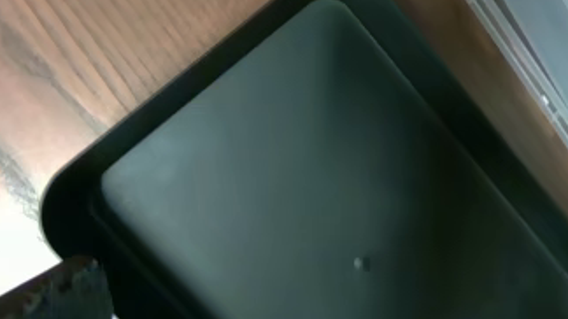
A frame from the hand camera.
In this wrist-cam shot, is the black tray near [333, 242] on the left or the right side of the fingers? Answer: left
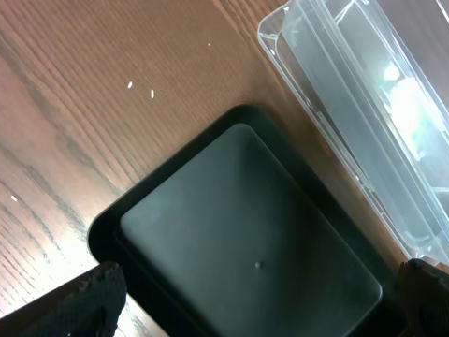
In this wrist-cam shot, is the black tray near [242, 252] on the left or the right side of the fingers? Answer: left
